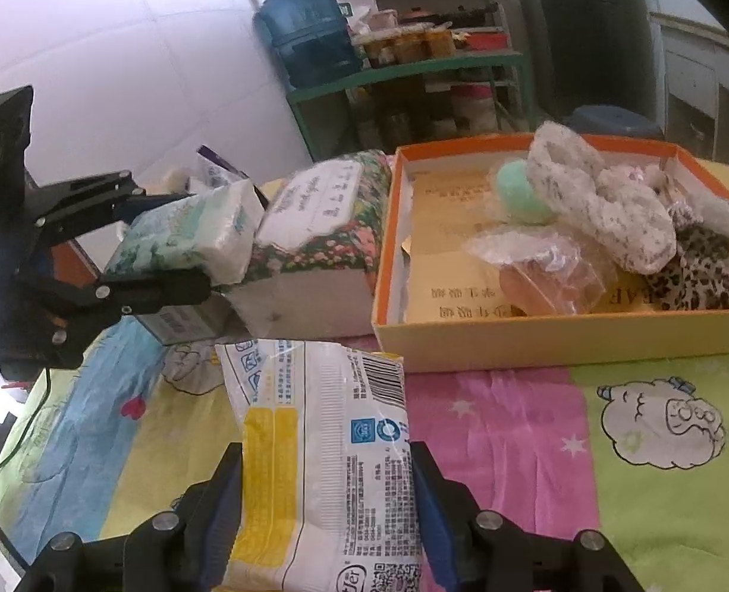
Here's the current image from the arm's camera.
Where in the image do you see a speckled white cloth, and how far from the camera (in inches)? column 607, row 205, 5.9 inches
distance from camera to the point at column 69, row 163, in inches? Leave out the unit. 14.9
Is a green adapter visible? No
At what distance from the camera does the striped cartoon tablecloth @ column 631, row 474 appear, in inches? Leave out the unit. 4.2
